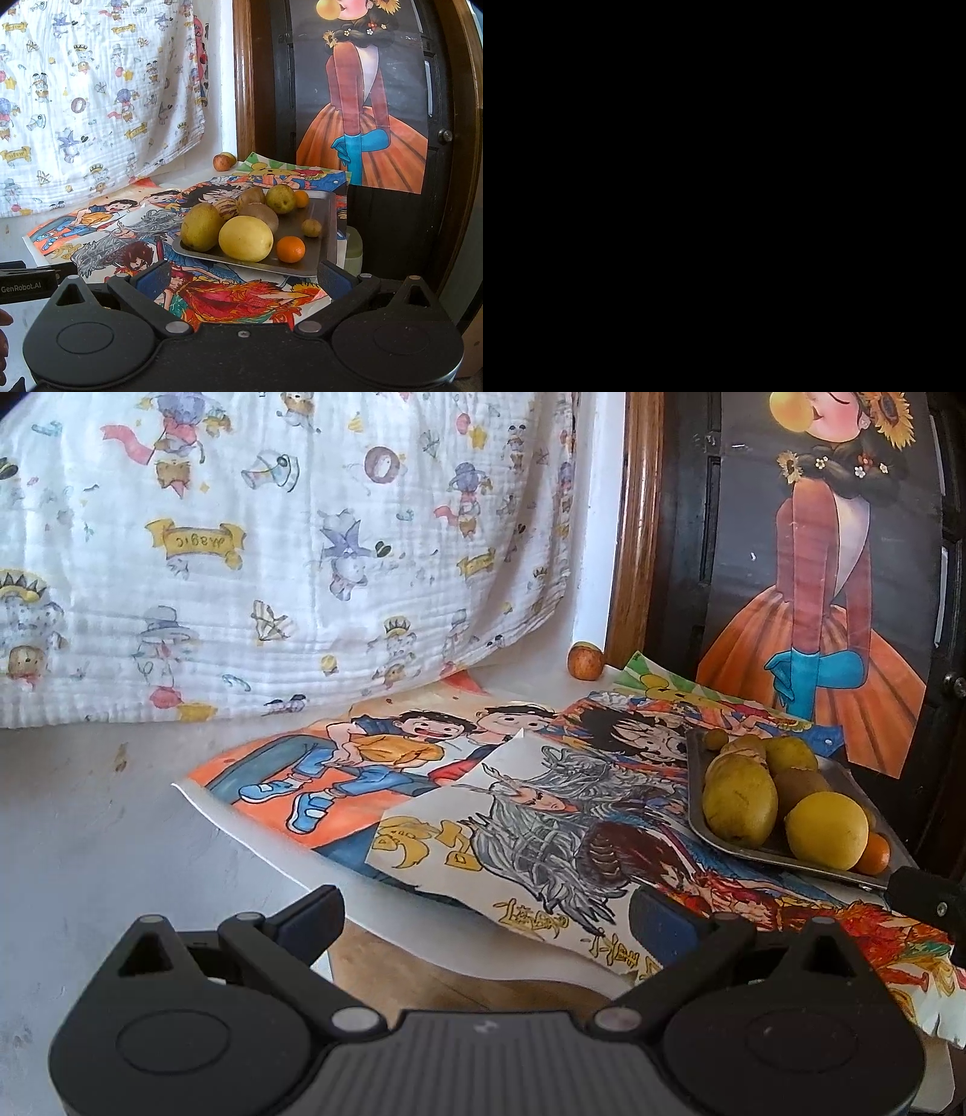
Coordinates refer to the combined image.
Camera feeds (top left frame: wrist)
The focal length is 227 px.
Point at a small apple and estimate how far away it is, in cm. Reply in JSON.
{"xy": [222, 163], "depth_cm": 75.4}
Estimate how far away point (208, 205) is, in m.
0.30
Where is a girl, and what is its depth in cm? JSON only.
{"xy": [362, 120], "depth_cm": 78.7}
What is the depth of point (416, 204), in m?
0.78
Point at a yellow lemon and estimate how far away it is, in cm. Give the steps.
Position in the image: (245, 239)
Endpoints: (219, 231), (273, 245)
Size in the image = sqrt((273 - 219)^2 + (245 - 231)^2) = 56 px
True size: about 6.1 cm
Distance from the camera = focal length * true size / size in the image = 227 * 6.1 / 56 = 24.7 cm
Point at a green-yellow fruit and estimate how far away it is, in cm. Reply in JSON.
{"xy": [201, 227], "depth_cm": 26.7}
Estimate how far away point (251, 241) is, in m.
0.23
